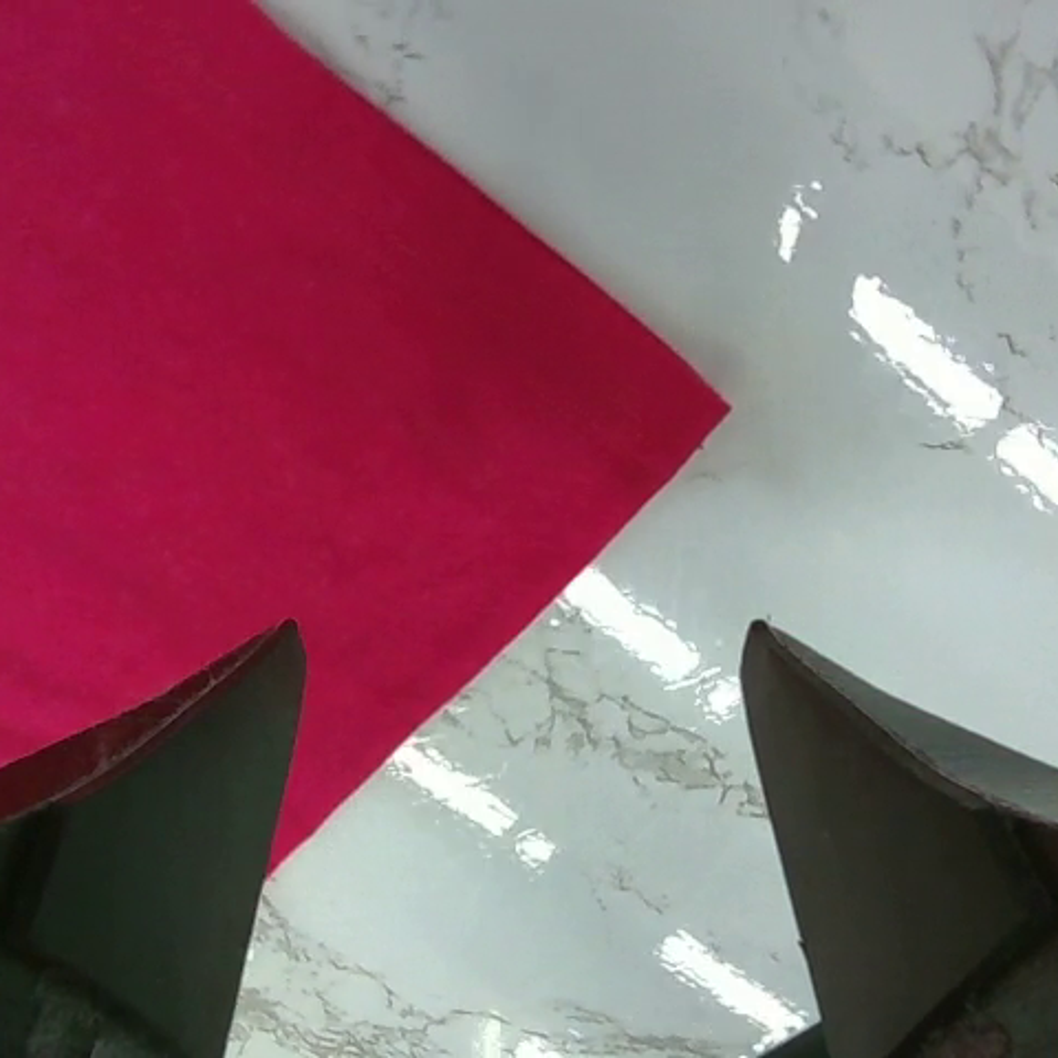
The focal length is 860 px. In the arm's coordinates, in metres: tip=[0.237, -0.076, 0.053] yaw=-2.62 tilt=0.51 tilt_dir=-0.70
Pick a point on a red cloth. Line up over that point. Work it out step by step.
Red cloth: at (199, 364)
Where the gripper would land: (559, 551)
Offset right in the image: about -0.079 m
Offset up in the image: about 0.040 m
Image right, in the arm's axes = (cos(yaw), sin(yaw)) = (cos(-2.62), sin(-2.62)) = (-0.867, -0.498)
Image up, in the arm's axes = (-sin(yaw), cos(yaw)) = (0.498, -0.867)
Move = offset right * image right + offset up * image up = -0.079 * (-0.867, -0.498) + 0.040 * (0.498, -0.867) = (0.088, 0.005) m
New position = tip + move = (0.237, -0.076) + (0.088, 0.005) = (0.325, -0.071) m
Length of the move = sqrt(0.088^2 + 0.005^2) = 0.088 m
Lined up to begin with (within 0.02 m)? 0.088 >= 0.02, so no
